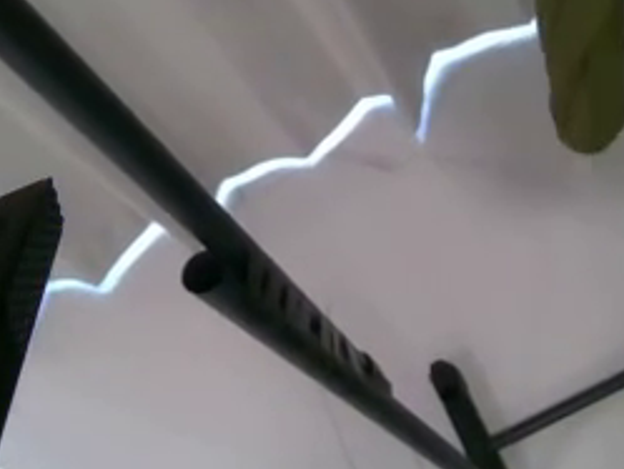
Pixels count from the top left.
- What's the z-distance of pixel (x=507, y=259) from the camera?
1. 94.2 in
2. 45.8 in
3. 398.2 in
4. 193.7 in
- 2. 45.8 in
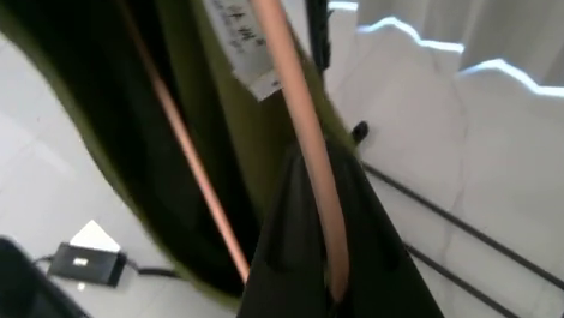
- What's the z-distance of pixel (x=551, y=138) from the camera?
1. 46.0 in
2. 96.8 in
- 1. 46.0 in
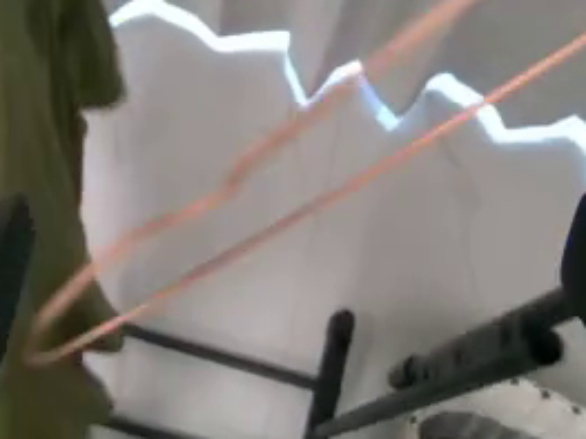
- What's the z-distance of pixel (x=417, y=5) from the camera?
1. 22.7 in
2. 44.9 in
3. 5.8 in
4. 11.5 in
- 2. 44.9 in
